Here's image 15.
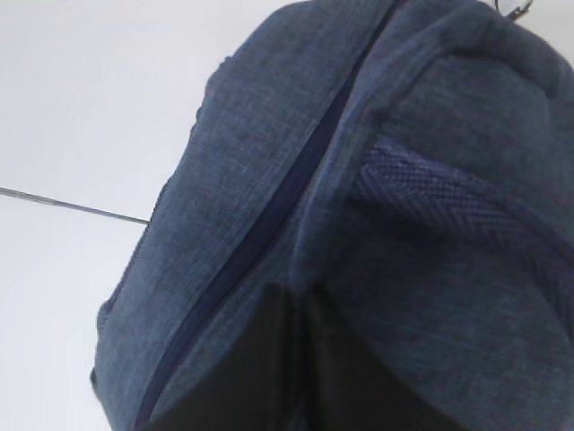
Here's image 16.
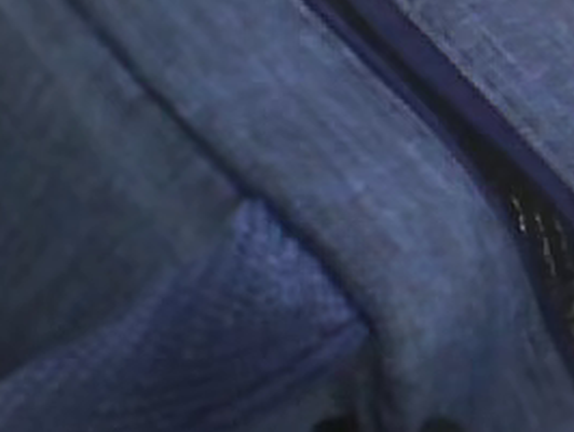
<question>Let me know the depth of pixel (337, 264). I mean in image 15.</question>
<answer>0.120 m from the camera.</answer>
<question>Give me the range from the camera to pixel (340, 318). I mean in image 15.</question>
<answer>I'd say 0.096 m.</answer>
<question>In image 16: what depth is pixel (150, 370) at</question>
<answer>Roughly 0.105 m.</answer>
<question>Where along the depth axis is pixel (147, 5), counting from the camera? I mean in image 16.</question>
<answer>0.114 m.</answer>
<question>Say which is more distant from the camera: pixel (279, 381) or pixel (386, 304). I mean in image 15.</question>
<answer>Pixel (386, 304) sits farther back.</answer>
